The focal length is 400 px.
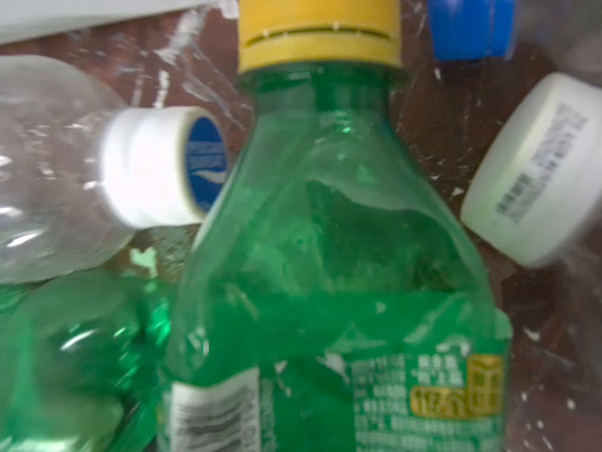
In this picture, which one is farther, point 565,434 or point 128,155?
point 565,434

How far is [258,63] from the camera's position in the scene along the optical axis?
0.071 metres

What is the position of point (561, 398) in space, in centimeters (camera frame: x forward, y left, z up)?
(12.0, -7.7, -4.7)

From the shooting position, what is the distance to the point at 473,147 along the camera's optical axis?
117 mm

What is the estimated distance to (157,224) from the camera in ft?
0.360

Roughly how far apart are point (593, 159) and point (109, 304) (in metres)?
0.120

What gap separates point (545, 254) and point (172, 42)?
12.9 centimetres

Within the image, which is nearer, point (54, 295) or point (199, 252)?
point (199, 252)

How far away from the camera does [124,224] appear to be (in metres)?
0.110

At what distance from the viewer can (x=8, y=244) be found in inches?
4.23

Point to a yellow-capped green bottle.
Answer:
(318, 244)

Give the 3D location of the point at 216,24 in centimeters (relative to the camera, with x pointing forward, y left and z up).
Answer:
(13.5, 2.9, 6.4)

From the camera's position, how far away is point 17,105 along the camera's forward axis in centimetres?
10.2

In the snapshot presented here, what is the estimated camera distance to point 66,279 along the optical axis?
0.122 meters

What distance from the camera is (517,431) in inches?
4.93

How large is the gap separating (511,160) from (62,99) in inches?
4.28

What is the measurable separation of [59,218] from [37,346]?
0.104ft

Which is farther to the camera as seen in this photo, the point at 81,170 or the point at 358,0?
the point at 81,170
